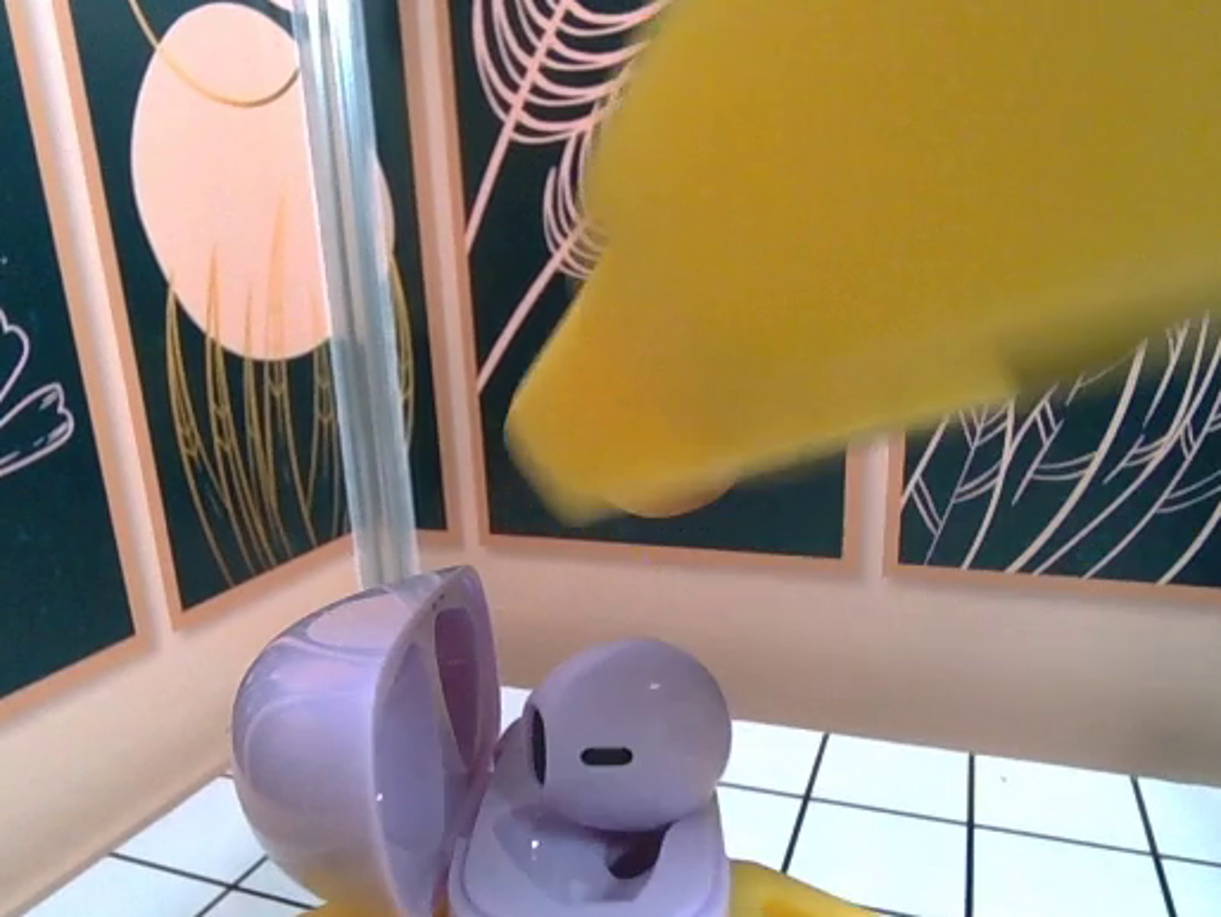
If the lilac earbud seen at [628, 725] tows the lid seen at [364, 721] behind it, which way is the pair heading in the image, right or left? right
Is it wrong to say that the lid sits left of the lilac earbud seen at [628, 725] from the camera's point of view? no
